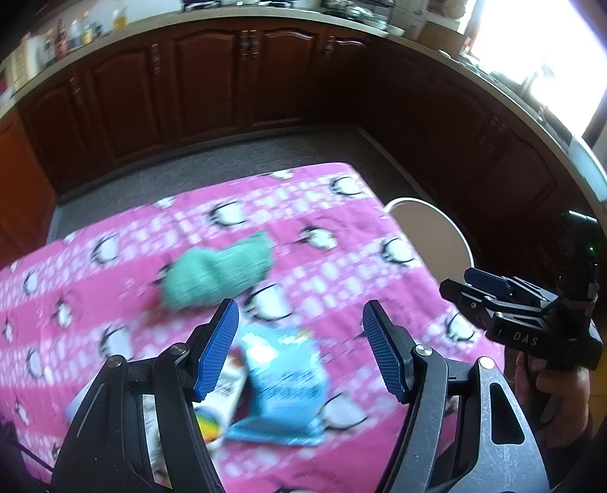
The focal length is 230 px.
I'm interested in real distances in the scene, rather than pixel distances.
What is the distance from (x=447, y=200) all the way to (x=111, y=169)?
1806 millimetres

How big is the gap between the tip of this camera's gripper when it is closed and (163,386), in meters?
0.088

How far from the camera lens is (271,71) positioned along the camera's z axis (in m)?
0.918

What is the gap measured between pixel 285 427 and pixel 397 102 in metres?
1.486

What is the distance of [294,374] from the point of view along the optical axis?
0.186m

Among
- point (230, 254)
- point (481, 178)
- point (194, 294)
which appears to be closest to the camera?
point (194, 294)

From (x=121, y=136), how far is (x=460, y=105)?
5.361 feet

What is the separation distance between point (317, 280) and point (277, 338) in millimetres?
93

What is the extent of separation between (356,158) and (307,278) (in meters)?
1.258

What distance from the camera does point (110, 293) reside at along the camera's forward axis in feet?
0.719

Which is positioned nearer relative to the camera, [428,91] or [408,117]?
[428,91]

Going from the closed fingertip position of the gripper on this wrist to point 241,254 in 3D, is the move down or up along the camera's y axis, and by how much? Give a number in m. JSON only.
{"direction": "up", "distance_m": 0.029}

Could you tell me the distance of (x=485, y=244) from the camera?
897 millimetres

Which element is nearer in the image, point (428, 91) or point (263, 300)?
point (263, 300)

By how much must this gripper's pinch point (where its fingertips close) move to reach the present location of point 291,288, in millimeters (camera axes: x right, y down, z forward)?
(-11, 11, 139)

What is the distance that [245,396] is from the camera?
0.178 meters

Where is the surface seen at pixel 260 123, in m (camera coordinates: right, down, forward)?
(-0.227, -0.709, 1.174)

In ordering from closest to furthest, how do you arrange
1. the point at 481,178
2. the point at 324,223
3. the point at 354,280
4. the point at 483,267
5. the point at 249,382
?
1. the point at 249,382
2. the point at 354,280
3. the point at 324,223
4. the point at 481,178
5. the point at 483,267

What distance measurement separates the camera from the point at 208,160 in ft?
3.726

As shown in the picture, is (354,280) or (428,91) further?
(428,91)

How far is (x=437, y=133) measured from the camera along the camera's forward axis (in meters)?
0.956

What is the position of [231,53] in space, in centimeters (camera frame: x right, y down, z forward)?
(-31.2, -88.0, 74.8)

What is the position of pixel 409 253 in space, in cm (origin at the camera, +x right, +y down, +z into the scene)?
(16.0, 0.8, 31.8)

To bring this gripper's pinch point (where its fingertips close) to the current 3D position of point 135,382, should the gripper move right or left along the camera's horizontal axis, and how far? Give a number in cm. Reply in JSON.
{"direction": "left", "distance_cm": 5.9}

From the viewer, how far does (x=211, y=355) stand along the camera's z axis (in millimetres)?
79

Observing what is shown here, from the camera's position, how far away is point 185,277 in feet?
0.676
